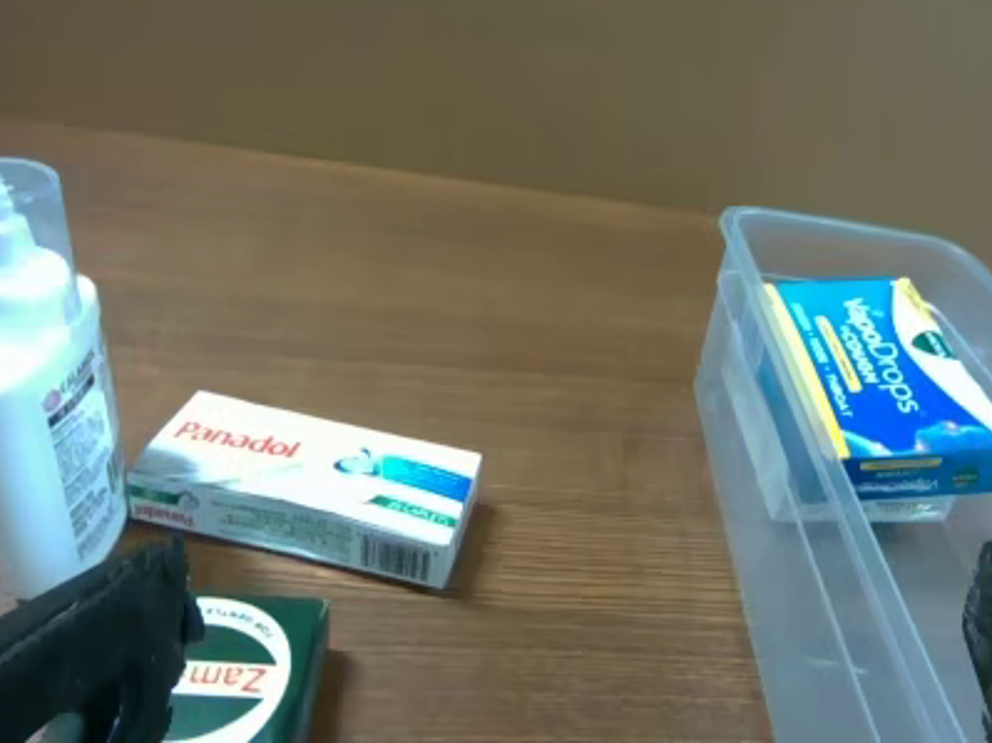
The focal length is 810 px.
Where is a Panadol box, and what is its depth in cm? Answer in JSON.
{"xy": [264, 478], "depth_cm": 28.7}
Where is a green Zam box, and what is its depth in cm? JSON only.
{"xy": [252, 669], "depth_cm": 22.6}
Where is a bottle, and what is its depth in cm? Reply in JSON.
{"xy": [26, 373], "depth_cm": 22.1}
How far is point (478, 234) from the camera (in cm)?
53.7
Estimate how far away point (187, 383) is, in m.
0.362
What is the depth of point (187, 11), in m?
0.534
